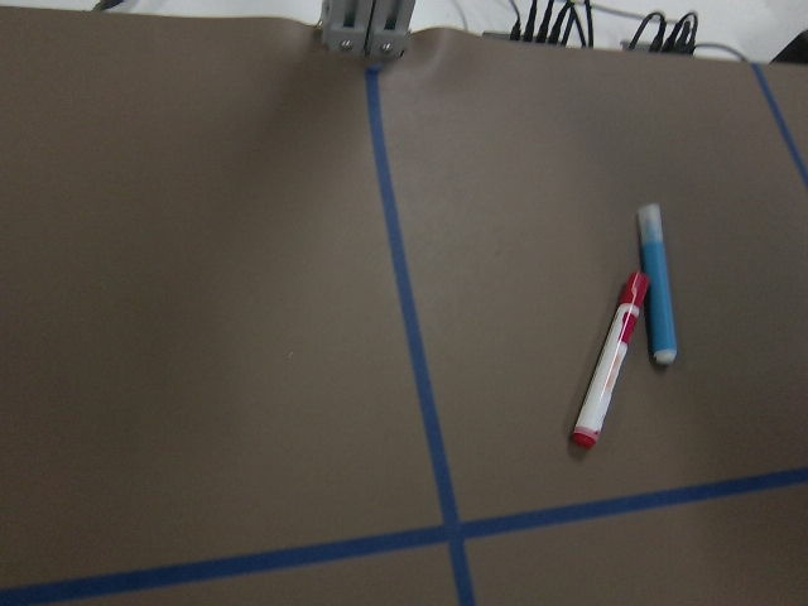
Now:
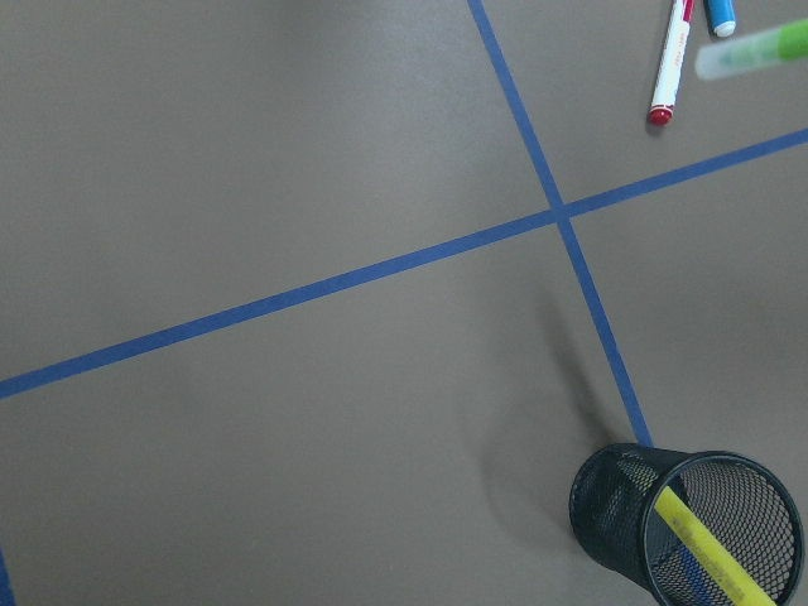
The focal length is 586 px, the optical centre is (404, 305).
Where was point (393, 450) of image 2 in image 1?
out of view
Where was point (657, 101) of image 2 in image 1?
[582, 423]
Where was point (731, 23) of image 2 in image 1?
[672, 351]
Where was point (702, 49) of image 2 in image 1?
[637, 377]
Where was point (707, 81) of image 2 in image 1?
[638, 411]
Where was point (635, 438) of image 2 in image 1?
out of view
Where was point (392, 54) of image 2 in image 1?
[308, 315]
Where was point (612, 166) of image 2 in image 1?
[522, 485]
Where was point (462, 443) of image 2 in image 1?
out of view
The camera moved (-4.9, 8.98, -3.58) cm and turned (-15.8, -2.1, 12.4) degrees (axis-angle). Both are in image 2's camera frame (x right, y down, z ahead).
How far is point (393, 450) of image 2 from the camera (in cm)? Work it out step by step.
Same point in image 1: out of view, so can't triangulate
Estimated depth ≈ 37.2 cm
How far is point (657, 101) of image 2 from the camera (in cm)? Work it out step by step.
Same point in image 1: (582, 423)
Lens distortion: small
With the camera's turn undone = (582, 423) rotated by (15.8, 2.1, -12.4) degrees = (608, 218)
Disparity in y = 218 - 101 = 117 px
Pixels from centre = 218 - 305 = -87 px
Depth = (focal length × move down - pixels from centre × move ahead) / disparity = (586 × 8.98 - (-87) × (-3.58)) / 117 = (5262.28 - 311.46) / 117 = 4950.82 / 117 = 42.3 cm
